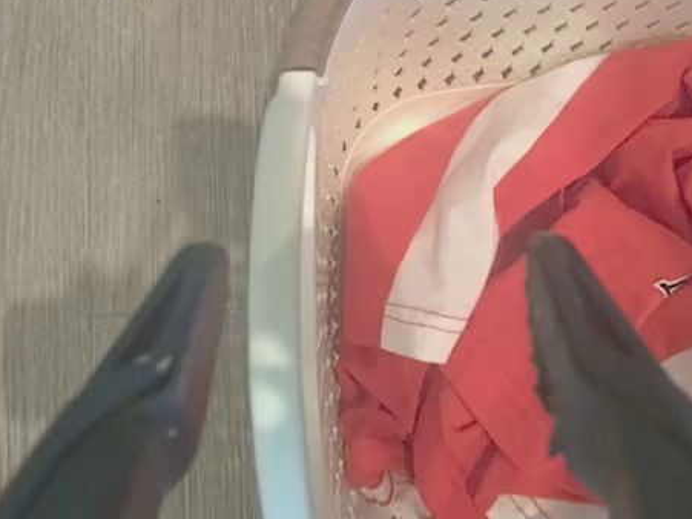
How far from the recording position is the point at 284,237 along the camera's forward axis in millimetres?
166

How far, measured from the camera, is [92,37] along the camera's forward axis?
31.6 cm

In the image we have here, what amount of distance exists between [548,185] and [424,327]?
0.067 meters

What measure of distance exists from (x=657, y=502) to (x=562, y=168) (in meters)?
0.209

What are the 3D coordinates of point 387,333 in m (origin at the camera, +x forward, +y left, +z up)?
(0.269, -0.014, -0.026)

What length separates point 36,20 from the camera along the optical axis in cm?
31.4

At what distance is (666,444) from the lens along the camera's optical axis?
7.1cm

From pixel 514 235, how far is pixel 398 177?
0.049 m

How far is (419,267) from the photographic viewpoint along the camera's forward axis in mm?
270

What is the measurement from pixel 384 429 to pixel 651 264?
0.358 ft

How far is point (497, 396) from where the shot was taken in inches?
10.19

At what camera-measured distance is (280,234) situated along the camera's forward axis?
166 mm

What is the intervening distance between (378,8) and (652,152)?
0.121 metres

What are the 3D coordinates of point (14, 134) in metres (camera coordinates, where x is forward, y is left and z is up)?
(0.313, 0.136, 0.052)

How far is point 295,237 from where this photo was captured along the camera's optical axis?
0.166 m

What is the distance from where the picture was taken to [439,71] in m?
0.278

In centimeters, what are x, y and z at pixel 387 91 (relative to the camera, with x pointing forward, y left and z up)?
(27.6, -1.5, 6.3)
